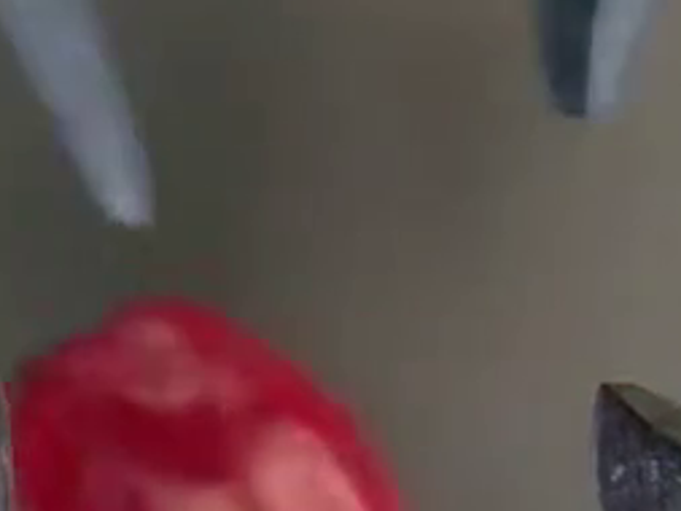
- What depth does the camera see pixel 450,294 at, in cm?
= 21
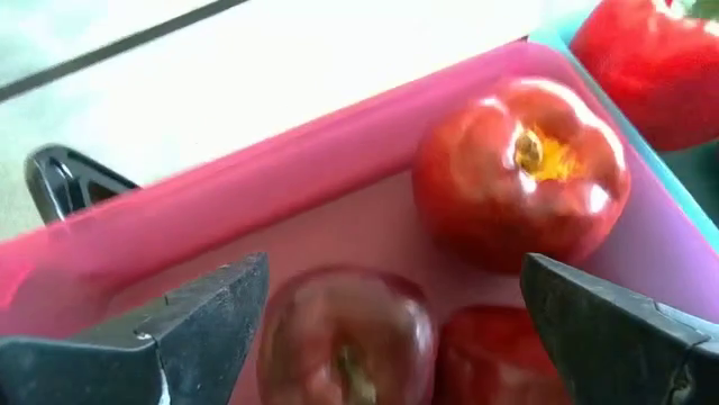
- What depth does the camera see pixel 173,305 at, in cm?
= 7
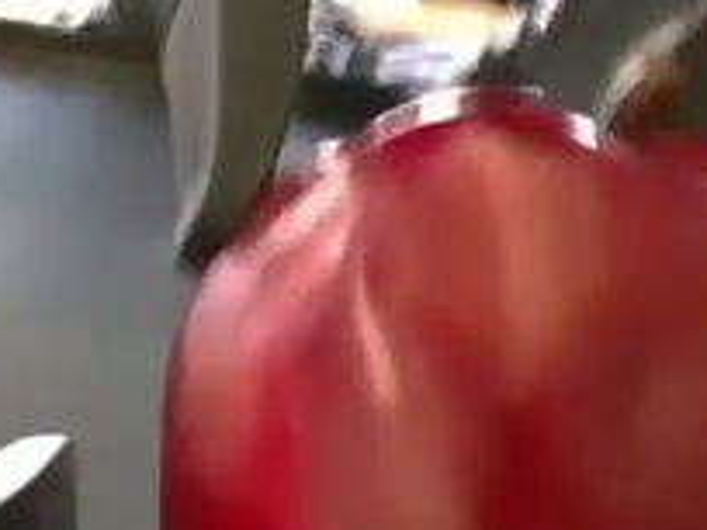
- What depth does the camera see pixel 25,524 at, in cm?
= 9
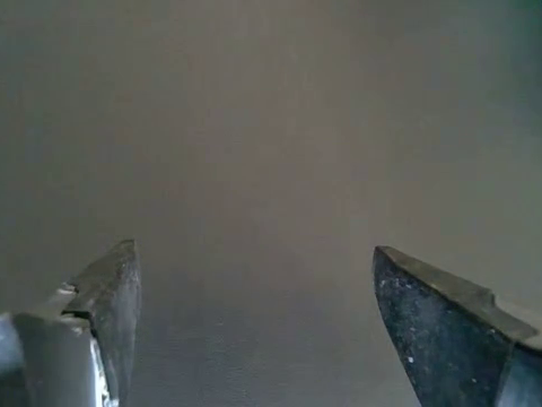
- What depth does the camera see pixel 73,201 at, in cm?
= 17
